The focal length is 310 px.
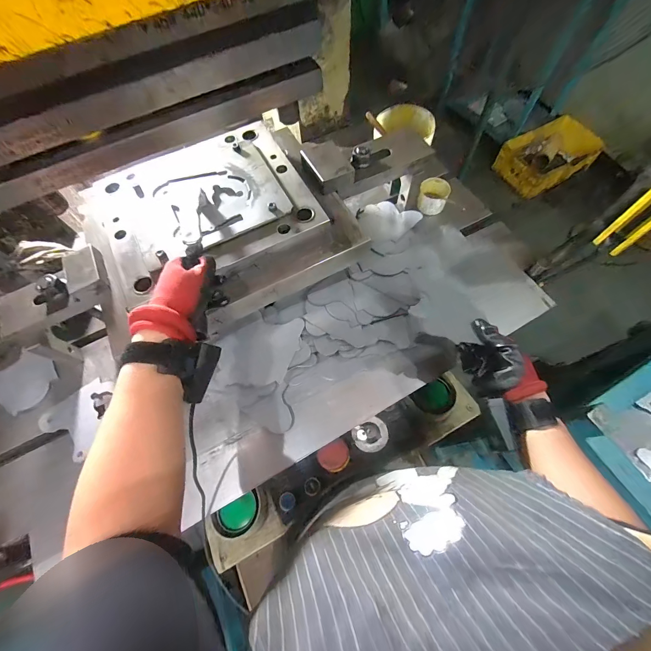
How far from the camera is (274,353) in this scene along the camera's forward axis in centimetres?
54.8

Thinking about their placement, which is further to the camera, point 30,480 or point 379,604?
point 30,480

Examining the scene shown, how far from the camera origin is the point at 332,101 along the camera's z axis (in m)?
0.80

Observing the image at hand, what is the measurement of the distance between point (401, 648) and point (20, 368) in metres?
0.79

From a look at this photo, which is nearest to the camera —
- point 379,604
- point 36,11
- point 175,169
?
point 36,11

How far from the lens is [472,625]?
185 millimetres

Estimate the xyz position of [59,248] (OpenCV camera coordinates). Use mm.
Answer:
(-559, -162, 656)

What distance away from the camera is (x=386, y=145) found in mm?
699

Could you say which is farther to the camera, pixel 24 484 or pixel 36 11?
pixel 24 484

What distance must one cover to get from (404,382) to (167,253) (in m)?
0.45

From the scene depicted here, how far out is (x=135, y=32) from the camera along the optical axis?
20.1cm

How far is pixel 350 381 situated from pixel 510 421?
0.865 ft

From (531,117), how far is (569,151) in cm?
33.7

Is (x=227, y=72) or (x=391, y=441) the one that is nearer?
(x=227, y=72)

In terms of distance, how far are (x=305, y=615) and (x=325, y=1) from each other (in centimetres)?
93.2

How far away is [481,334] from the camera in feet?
1.58

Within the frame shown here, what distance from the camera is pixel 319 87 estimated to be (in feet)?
1.03

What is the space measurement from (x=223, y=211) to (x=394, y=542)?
0.48m

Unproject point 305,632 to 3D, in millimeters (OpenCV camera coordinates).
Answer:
(-12, 190, 193)

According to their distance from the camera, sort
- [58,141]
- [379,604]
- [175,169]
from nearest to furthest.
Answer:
[379,604]
[58,141]
[175,169]

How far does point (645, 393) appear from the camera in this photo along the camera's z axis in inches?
29.99

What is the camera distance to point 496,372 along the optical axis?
0.46m

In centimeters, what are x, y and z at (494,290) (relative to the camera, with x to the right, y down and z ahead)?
(35.1, -7.2, 64.9)
